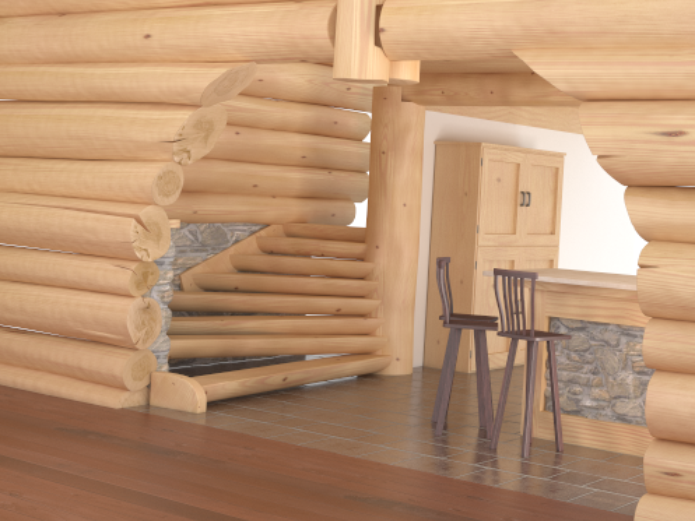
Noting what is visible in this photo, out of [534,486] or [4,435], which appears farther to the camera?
[4,435]

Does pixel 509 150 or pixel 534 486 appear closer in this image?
pixel 534 486

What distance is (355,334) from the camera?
41.0ft

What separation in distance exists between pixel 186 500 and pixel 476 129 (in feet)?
24.6

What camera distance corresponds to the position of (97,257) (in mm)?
10338

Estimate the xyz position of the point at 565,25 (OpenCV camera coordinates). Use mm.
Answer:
(1342, -1445, 7516)

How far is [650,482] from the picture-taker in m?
7.21

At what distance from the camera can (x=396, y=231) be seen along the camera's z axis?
12503mm

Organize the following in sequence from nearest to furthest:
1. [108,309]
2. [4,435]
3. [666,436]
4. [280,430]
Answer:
[666,436] < [4,435] < [280,430] < [108,309]

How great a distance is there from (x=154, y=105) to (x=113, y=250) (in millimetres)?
1211

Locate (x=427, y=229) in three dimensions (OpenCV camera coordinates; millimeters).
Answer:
(850, -328, 13157)

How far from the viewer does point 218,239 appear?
12.6 m

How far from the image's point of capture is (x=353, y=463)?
27.6 feet

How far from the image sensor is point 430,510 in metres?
7.24

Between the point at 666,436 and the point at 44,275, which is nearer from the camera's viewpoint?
the point at 666,436

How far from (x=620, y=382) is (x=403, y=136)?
418cm

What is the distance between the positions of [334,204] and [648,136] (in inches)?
274

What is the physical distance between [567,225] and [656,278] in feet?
28.1

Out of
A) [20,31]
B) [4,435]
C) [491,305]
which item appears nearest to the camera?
[4,435]

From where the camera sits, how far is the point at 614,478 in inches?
326

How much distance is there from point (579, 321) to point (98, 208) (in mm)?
3972

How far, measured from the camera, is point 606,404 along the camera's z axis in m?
9.28

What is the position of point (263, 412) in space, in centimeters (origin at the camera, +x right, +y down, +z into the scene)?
(-67, 122, 1011)
